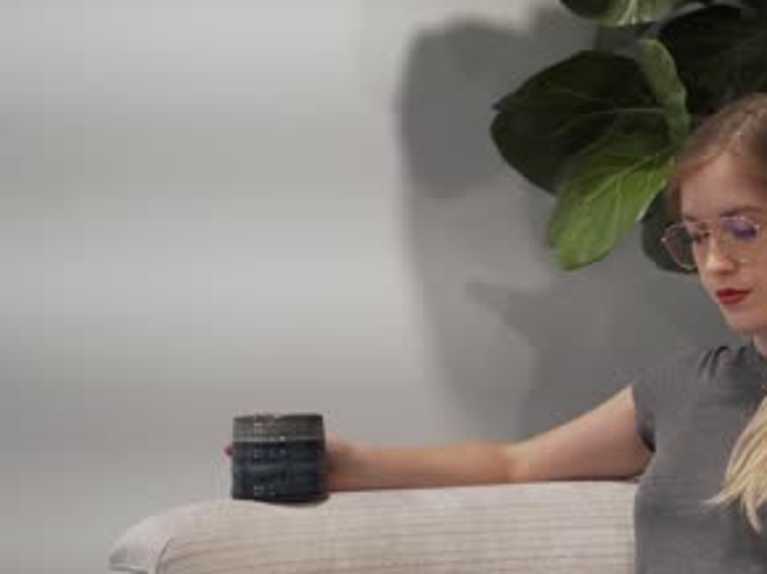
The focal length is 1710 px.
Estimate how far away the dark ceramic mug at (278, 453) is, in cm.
202.9
